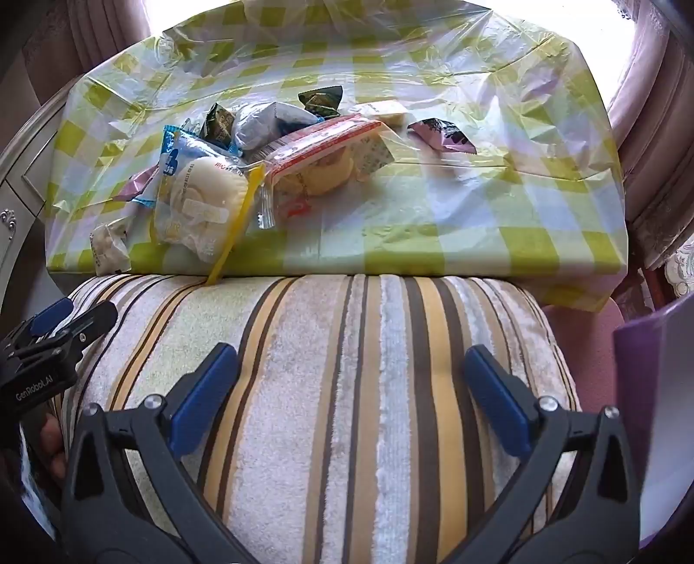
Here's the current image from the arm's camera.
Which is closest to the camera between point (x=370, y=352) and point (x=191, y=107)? point (x=370, y=352)
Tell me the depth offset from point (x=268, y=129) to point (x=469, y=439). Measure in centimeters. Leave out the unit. -10.0
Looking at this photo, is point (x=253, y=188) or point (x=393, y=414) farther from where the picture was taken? point (x=253, y=188)
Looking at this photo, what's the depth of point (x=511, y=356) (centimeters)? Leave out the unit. 10.7
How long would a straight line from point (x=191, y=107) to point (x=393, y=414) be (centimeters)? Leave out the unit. 50.0
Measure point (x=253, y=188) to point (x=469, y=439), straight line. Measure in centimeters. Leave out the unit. 17.4
